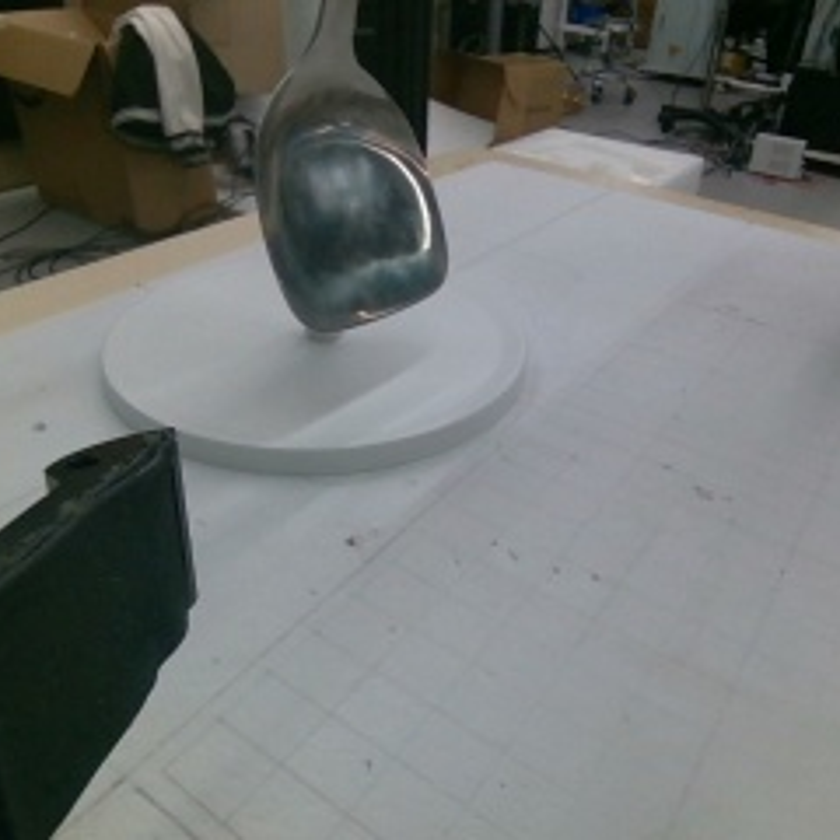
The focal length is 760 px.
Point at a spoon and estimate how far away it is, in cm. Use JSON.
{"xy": [348, 211], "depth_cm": 27.1}
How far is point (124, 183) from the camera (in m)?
2.10
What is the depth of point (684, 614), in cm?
26.0
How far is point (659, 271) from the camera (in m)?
0.52
